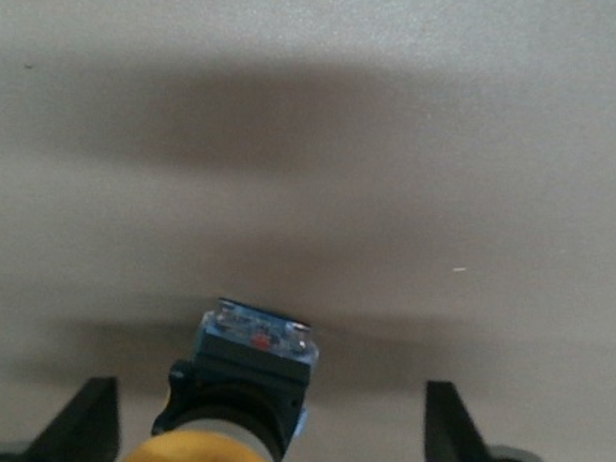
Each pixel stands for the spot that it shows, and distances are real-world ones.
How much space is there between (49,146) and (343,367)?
0.384 ft

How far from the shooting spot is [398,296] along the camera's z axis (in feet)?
0.61

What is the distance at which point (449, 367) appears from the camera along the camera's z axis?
192 mm

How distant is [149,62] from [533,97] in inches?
4.51

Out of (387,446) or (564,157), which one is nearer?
(564,157)

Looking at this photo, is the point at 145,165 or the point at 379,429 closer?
the point at 145,165

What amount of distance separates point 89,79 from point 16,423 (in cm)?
12.1

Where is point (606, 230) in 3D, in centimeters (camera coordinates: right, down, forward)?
(9.5, 0.0, 17.8)

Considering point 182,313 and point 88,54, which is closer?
point 88,54

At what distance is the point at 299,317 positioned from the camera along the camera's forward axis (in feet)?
0.61

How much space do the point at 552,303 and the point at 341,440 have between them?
8.5 cm

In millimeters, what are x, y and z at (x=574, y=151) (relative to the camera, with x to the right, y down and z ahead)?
(82, -25, 171)

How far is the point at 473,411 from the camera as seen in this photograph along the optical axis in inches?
7.76

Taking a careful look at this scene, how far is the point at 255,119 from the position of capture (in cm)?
16.8

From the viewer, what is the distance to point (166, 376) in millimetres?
193

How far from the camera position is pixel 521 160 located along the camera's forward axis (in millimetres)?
172

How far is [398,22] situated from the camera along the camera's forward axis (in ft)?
0.53

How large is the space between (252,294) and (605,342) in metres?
0.12

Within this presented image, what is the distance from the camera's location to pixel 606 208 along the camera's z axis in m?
0.18

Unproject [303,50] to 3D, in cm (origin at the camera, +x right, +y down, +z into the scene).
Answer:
(-0.1, -5.3, 16.3)
